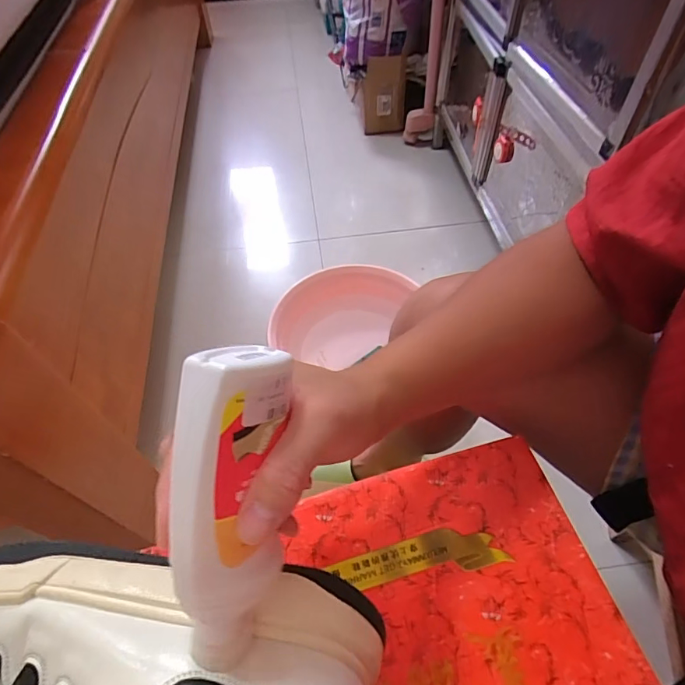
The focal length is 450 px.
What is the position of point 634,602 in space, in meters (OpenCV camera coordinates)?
(0.430, 0.382, 0.667)

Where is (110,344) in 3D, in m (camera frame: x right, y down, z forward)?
(-0.352, 0.003, 0.687)

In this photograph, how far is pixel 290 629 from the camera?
8.30 inches

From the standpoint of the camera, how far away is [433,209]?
1.275 m

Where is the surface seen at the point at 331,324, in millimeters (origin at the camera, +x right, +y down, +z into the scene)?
(-24, -38, 945)

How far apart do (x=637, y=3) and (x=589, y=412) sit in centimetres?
49.1

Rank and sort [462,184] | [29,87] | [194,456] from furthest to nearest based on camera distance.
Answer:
[462,184] > [29,87] > [194,456]

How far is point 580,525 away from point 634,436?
43.4 cm

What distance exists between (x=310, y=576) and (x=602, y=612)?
19.0 cm

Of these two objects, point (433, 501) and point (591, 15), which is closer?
point (433, 501)

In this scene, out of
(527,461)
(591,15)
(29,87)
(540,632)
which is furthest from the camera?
(29,87)

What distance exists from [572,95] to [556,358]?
0.533 metres

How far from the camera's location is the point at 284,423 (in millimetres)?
189

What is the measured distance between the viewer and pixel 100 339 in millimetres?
657

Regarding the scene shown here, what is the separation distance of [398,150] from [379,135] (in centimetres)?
8.6

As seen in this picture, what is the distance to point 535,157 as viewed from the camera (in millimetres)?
785

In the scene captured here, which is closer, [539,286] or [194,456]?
[194,456]

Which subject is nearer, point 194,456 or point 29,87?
point 194,456

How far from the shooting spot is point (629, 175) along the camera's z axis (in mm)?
278

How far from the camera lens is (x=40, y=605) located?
8.52 inches

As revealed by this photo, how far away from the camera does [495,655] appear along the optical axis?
0.270 meters

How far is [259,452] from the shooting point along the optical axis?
0.582 ft

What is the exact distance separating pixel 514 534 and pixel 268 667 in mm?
186
